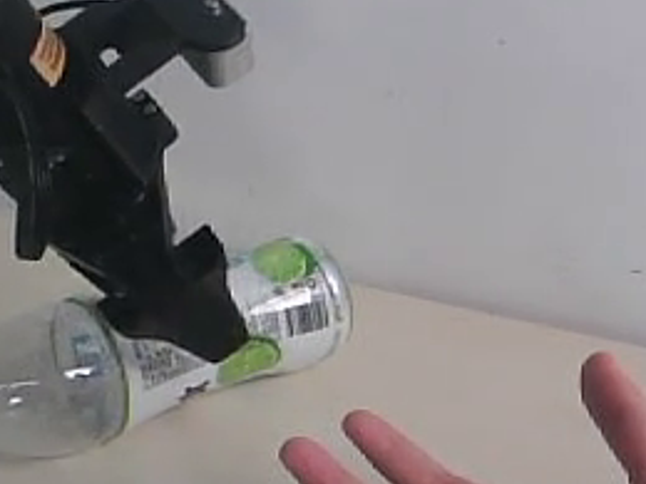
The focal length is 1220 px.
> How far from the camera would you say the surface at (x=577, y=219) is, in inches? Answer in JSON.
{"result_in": 28.3}
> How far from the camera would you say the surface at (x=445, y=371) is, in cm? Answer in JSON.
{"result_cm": 68.5}
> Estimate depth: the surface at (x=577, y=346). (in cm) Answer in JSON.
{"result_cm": 71.9}
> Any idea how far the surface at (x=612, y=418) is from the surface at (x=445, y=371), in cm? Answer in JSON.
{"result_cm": 31.3}
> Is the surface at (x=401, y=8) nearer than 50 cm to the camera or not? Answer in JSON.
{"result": false}
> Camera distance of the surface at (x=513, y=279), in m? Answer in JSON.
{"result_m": 0.754}
